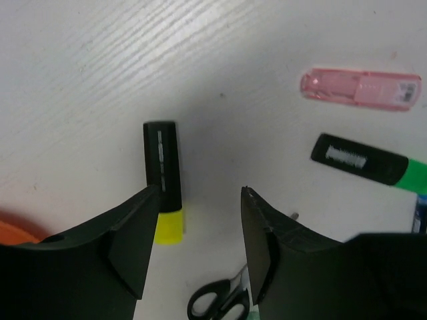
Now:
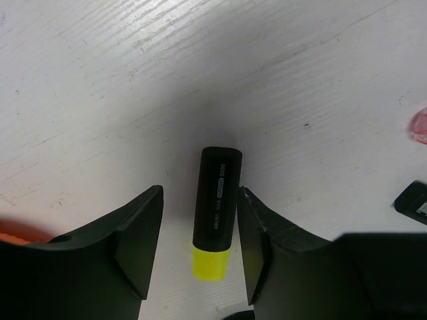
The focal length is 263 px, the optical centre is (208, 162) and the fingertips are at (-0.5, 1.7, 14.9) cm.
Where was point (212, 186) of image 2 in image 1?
[155, 153]
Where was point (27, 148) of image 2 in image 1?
[4, 140]
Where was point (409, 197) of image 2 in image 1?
[321, 148]
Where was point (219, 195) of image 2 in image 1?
[161, 159]
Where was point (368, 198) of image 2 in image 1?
[288, 152]
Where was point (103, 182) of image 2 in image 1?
[68, 164]
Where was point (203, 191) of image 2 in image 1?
[148, 157]
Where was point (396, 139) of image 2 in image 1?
[294, 98]
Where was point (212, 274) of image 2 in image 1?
[172, 237]
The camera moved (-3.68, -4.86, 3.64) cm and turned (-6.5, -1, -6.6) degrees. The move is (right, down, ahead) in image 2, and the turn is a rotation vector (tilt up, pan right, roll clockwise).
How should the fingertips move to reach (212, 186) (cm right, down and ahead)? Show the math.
Match in image 1: (155, 153)
Lens distortion: small
Corrected for the turn = (155, 153) rotated by (6.5, 1, 6.6) degrees = (162, 117)
Parallax in y = 117 - 186 = -69 px
Pixels from centre = 117 - 162 = -45 px
Depth = (focal length × move down - pixels from centre × move ahead) / parallax = (263 × (-4.86) - (-45) × 3.64) / (-69) = (-1278.18 - (-163.8)) / (-69) = -1114.38 / (-69) = 16.2 cm
Right of the camera = (x - centre x) × depth / focal length = (212 - 208) × 16.2 / 263 = 0.2 cm
Down from the camera = (y - centre y) × depth / focal length = (186 - 162) × 16.2 / 263 = 1.5 cm
From the fingertips = (right, down, depth) - fingertips = (0.2, 1.5, 16.2) - (-0.5, 1.7, 14.9) = (0.7, -0.2, 1.3) cm
If I closed now, would that point be between the fingertips? maybe
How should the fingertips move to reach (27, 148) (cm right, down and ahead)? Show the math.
Match in image 1: (4, 140)
Lens distortion: small
Corrected for the turn = (4, 140) rotated by (6.5, 1, 6.6) degrees = (13, 87)
Parallax in y = 87 - 148 = -61 px
Pixels from centre = 87 - 162 = -75 px
Depth = (focal length × move down - pixels from centre × move ahead) / parallax = (263 × (-4.86) - (-75) × 3.64) / (-61) = (-1278.18 - (-273)) / (-61) = -1005.18 / (-61) = 16.5 cm
Right of the camera ≈ -11.5 cm
Down from the camera ≈ -0.9 cm
From the fingertips = (right, down, depth) - fingertips = (-11.5, -0.9, 16.5) - (-0.5, 1.7, 14.9) = (-11.0, -2.6, 1.6) cm
If I closed now, would that point be between the fingertips? no
